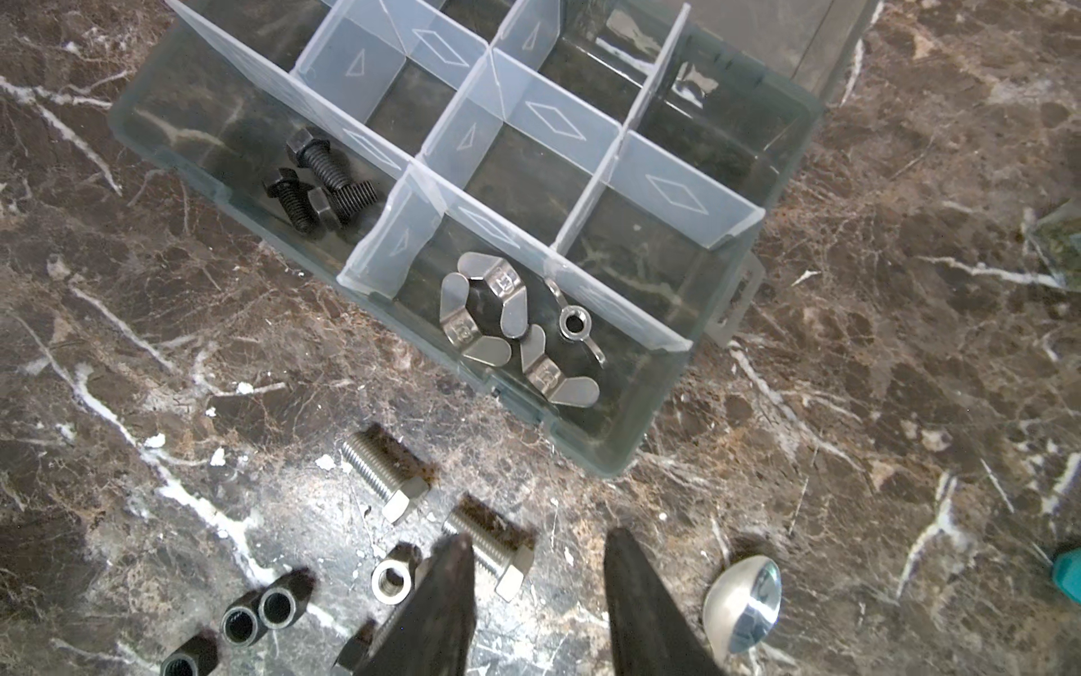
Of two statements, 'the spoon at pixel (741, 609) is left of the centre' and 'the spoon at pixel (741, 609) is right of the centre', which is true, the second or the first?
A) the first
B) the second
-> B)
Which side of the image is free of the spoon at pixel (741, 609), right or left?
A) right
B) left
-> B)
